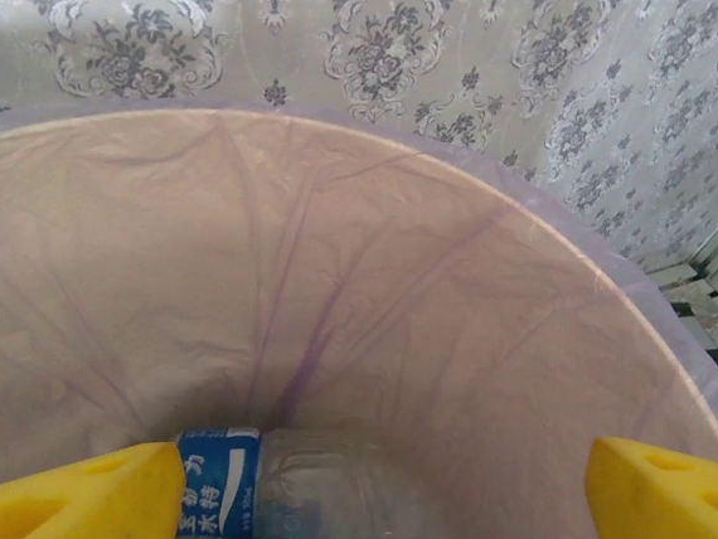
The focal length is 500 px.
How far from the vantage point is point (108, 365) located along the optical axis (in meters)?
0.246

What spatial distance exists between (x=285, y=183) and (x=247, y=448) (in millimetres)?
155

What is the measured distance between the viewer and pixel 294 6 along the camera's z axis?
0.219 metres

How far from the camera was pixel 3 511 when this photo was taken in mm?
70

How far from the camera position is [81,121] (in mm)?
171

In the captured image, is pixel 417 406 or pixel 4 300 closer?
pixel 4 300

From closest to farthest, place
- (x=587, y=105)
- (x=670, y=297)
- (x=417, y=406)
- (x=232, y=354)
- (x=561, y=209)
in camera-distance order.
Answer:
(x=561, y=209), (x=417, y=406), (x=232, y=354), (x=587, y=105), (x=670, y=297)

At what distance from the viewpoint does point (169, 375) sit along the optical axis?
27.9 cm

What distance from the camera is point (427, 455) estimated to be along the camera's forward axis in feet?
0.876

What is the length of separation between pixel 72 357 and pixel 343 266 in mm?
129

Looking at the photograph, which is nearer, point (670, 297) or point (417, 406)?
point (417, 406)

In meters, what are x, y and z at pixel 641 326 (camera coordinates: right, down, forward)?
(0.085, 0.017, 0.144)

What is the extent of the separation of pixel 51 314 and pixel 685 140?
491 millimetres

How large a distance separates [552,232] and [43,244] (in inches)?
7.29

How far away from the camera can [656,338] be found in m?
0.141

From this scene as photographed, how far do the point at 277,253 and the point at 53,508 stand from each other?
170mm

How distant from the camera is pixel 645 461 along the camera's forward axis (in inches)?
2.96

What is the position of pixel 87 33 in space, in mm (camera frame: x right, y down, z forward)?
(-106, -92, 197)

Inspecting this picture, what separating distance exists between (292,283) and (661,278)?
0.565 m

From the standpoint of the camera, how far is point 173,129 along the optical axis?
0.182m

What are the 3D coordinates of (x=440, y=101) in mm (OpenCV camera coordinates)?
(48, -98, 289)

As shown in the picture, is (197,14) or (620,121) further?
(620,121)

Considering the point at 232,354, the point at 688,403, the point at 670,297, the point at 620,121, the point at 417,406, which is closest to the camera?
the point at 688,403
